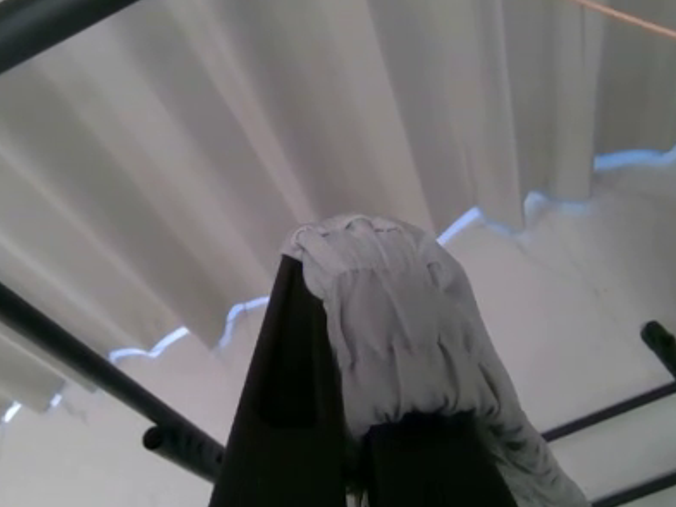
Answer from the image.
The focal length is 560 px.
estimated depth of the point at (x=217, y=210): 1.205 metres
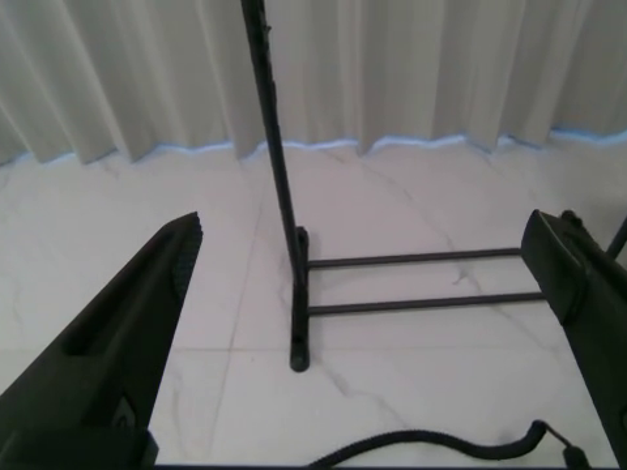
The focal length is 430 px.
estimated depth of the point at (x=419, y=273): 1.034 metres
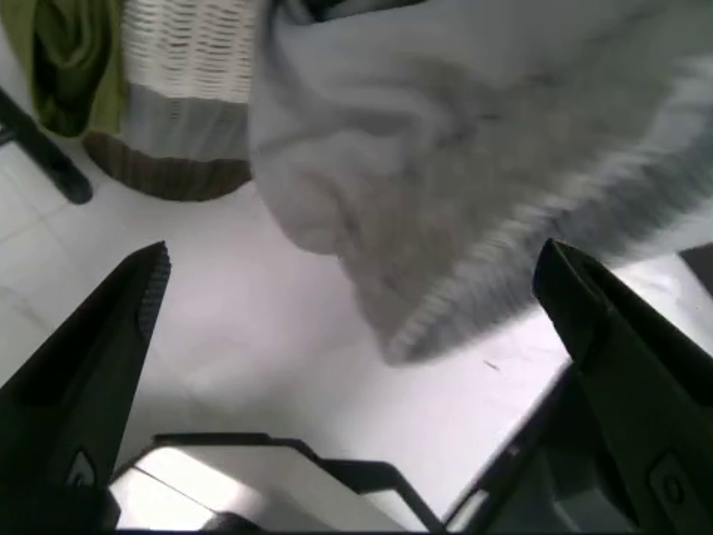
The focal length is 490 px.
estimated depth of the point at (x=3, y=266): 0.620 metres
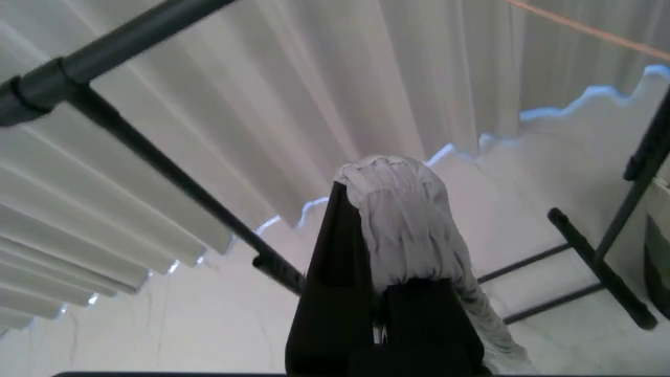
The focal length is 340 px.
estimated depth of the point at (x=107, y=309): 1.670 metres
